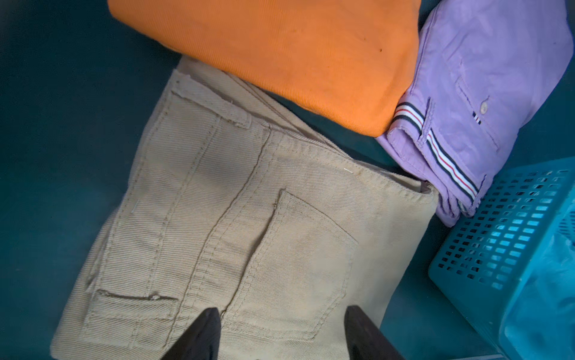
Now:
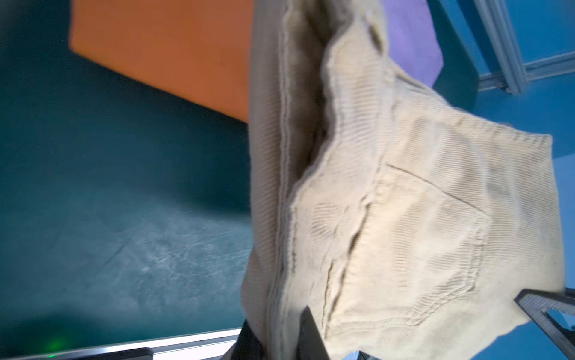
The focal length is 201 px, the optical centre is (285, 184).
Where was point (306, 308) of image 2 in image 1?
moved
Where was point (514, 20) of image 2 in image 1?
out of view
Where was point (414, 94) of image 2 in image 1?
moved
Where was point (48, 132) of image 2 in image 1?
[76, 133]
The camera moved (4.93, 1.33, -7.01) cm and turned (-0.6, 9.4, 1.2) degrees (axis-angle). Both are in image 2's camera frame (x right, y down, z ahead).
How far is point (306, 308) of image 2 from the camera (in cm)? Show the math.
In image 1: it moved, so can't triangulate
Depth by eye ≈ 7.2 cm
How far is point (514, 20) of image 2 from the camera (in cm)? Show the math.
In image 1: out of view, so can't triangulate
Depth by eye ≈ 49.0 cm
